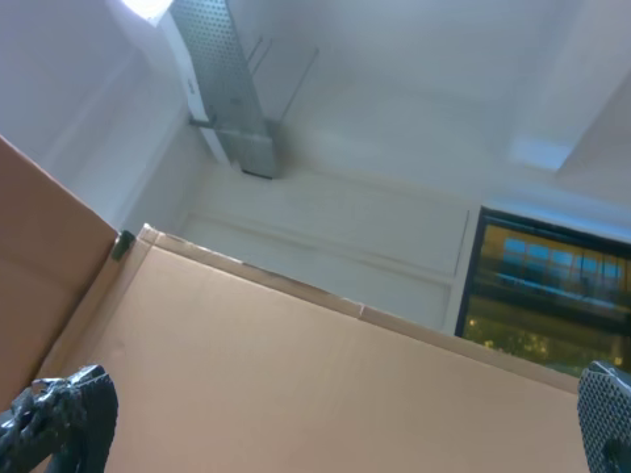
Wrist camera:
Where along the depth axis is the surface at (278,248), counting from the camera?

~3.0 metres

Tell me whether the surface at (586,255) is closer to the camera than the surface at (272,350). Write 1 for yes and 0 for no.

0

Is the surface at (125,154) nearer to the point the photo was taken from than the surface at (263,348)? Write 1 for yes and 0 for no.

0

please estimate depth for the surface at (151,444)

~0.8 metres

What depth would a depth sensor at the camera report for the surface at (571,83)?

~1.8 metres

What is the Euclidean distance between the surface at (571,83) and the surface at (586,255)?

~1.3 metres

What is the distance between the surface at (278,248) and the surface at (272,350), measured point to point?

~2.1 metres

